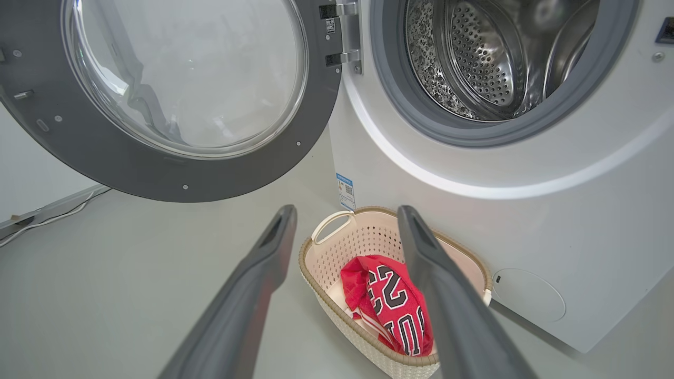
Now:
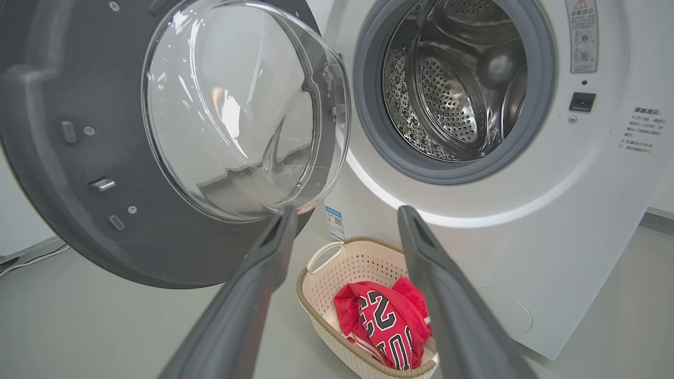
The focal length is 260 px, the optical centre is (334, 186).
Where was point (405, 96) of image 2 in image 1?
[431, 49]
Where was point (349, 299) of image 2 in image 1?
[357, 272]
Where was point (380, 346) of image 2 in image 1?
[388, 326]
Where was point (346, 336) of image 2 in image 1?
[352, 312]
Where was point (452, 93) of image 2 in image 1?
[486, 47]
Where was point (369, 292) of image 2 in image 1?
[379, 267]
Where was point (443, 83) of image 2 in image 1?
[477, 35]
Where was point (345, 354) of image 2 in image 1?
[348, 332]
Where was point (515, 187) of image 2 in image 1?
[565, 150]
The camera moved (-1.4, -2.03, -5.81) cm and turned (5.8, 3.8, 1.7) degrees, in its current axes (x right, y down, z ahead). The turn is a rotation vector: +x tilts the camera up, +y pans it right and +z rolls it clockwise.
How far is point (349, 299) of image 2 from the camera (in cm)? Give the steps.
Match in image 1: (357, 272)
Lens distortion: small
Corrected for the turn = (357, 272) rotated by (-5.8, -3.8, -1.7) degrees = (343, 301)
Parallax in x = 343 - 349 = -6 px, too small to triangulate
Depth by eye ~ 55.1 cm
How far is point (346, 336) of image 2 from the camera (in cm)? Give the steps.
Match in image 1: (352, 312)
Lens distortion: small
Corrected for the turn = (352, 312) rotated by (-5.8, -3.8, -1.7) degrees = (340, 345)
Parallax in y = 345 - 336 = 9 px, too small to triangulate
Depth by eye ~ 50.0 cm
